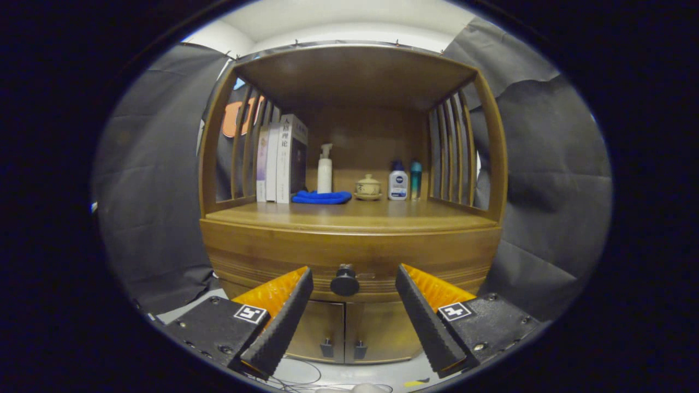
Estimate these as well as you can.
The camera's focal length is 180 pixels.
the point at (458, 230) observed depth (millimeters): 233
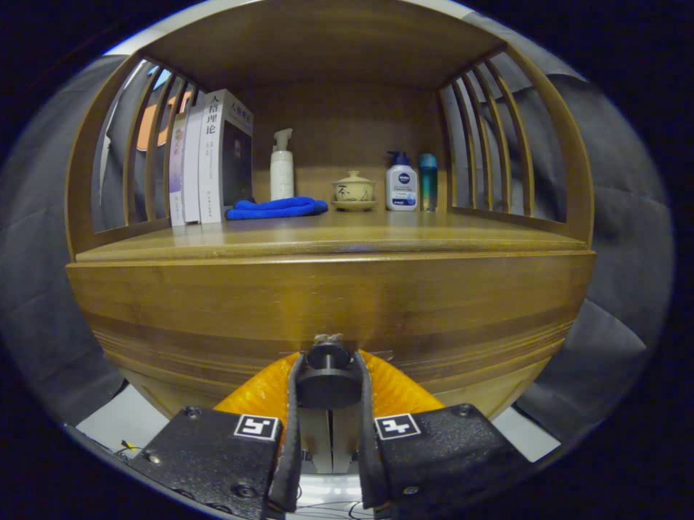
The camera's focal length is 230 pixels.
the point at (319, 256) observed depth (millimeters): 121
